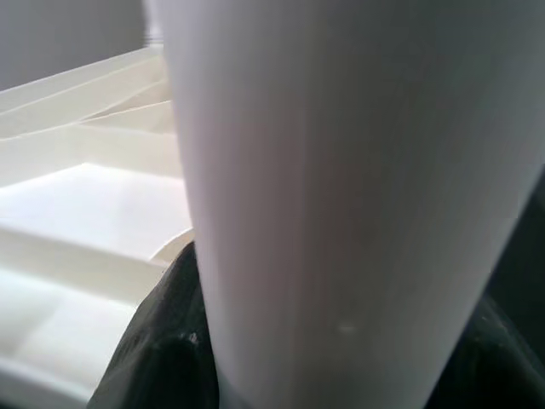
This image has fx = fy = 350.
estimated depth of the spot at [212, 374] (centimeters) = 6.1
real distance the spot at [155, 315] to the spot at [212, 374] (centimeters) = 1.5
the spot at [201, 318] z-depth (centimeters) = 6.1
depth to the spot at [169, 277] (centimeters) = 6.7
lens-to-spot at [333, 67] distance (centimeters) = 4.8
sensor-to-spot at [289, 204] distance (centimeters) = 5.6
the spot at [155, 315] depth (centimeters) = 6.1
sensor-to-spot at [410, 248] distance (centimeters) = 5.6
